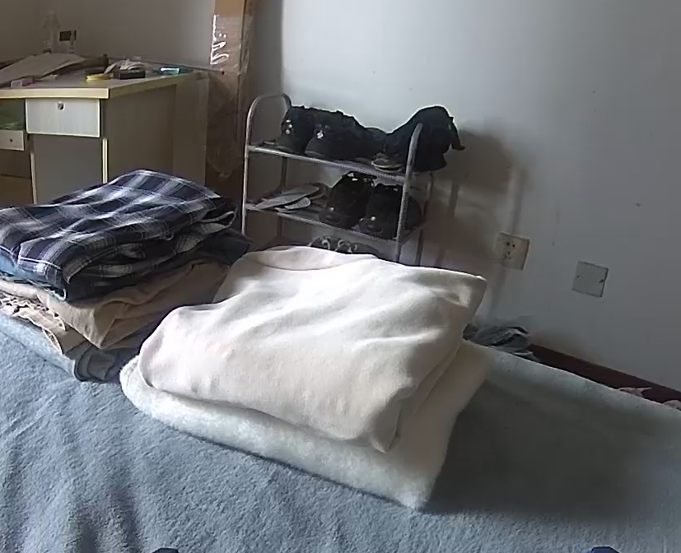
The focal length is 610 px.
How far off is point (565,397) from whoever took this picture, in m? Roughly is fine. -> That's 0.62 meters.
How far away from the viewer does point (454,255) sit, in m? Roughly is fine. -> 1.62 meters.
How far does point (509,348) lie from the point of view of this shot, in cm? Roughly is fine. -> Roughly 151 centimeters from the viewpoint.
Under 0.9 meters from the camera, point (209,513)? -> Yep
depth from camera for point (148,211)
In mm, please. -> About 613 millimeters.
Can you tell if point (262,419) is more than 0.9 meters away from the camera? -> Nope
